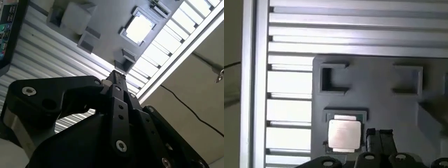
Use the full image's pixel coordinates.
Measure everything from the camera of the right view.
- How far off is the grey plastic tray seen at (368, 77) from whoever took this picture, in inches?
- Approx. 13.6 in.
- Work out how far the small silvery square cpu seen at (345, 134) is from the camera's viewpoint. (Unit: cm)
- Approx. 34.1 cm.
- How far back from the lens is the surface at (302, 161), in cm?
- Approx. 37.6 cm.
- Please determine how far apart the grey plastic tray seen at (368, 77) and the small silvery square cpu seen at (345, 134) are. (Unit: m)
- Approx. 0.081 m.
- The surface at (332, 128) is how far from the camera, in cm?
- Approx. 34.2 cm.
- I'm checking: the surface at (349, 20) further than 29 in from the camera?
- No.
